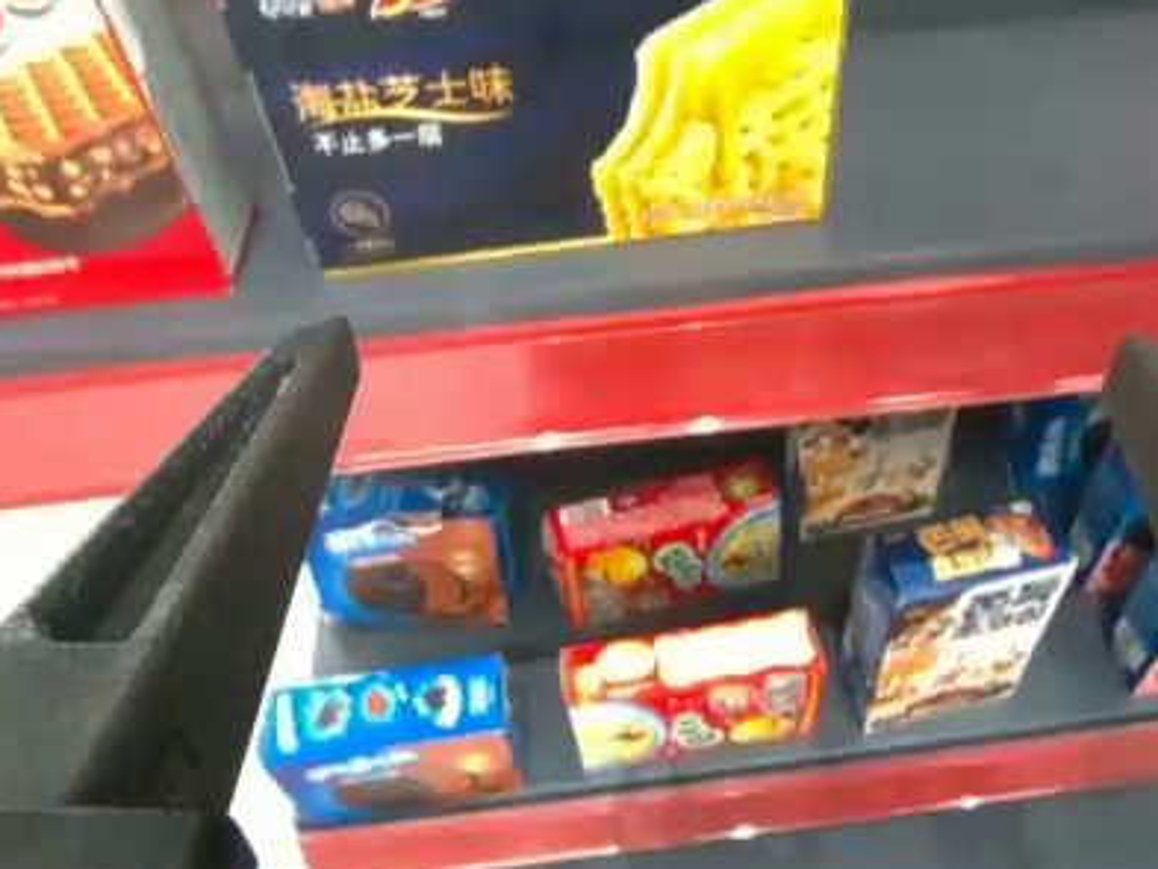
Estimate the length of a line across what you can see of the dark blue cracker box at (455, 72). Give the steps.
Physical span ≈ 15.1 cm
Endpoints: (248, 72), (838, 72)
Span in the image = 838 - 248 = 590 px
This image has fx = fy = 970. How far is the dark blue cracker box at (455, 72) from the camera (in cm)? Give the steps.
Distance from the camera = focal length × physical span / span in the image = 970 × 15.1 / 590 = 24.8 cm
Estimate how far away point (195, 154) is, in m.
0.259
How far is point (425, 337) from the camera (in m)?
0.269
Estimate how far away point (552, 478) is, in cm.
61.6
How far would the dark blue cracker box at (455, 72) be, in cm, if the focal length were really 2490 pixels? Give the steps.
Distance from the camera = focal length × physical span / span in the image = 2490 × 15.1 / 590 = 63.7 cm
